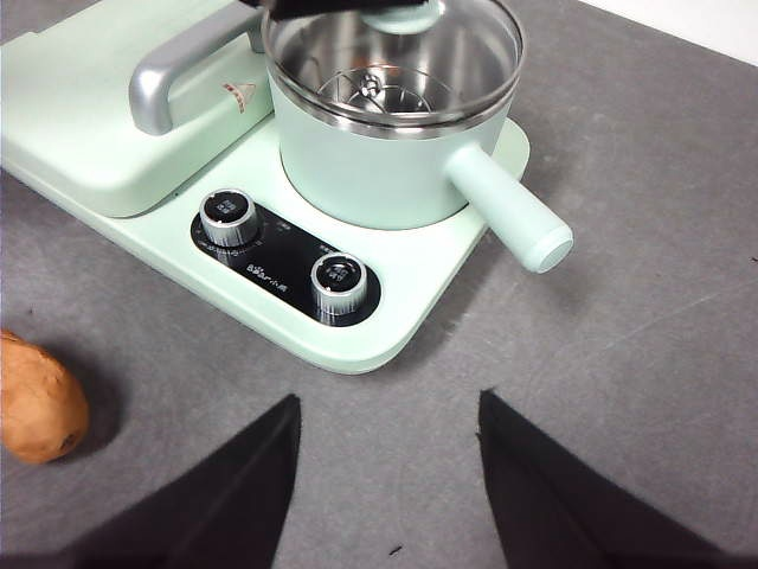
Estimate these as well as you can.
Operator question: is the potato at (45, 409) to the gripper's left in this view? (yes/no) Yes.
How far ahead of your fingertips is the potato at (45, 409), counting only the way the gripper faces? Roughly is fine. 0.14 metres.
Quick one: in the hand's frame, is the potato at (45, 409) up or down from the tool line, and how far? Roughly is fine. Down: 0.10 metres.
